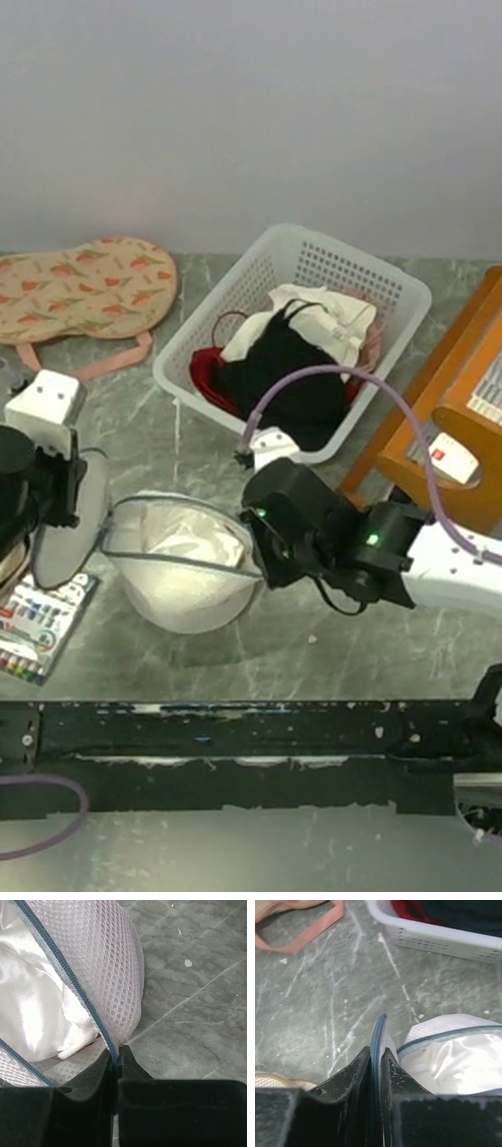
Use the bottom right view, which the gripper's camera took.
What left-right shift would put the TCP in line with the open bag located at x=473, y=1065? Estimate: 107 mm right.
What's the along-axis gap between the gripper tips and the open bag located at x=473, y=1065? The open bag located at x=473, y=1065 is 47 mm ahead.
